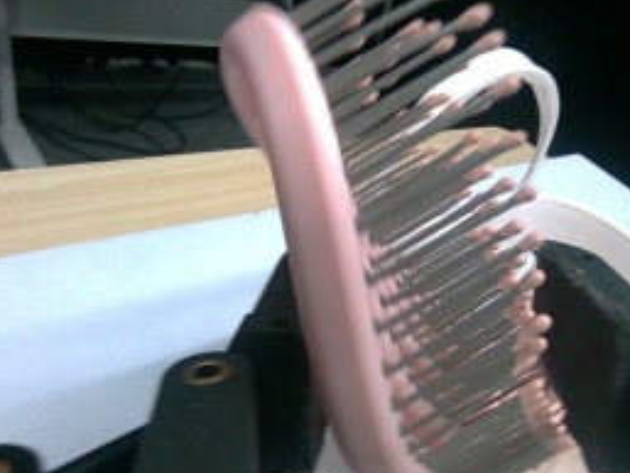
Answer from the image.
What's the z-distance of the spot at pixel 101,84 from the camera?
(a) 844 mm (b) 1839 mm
b
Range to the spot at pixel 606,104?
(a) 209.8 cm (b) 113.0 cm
b
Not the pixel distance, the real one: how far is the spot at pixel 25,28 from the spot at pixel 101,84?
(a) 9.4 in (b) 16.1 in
b
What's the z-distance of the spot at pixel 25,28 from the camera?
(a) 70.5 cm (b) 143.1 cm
b
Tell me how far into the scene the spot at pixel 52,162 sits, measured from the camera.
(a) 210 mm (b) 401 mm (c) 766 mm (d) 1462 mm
d
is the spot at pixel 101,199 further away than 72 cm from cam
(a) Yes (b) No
b
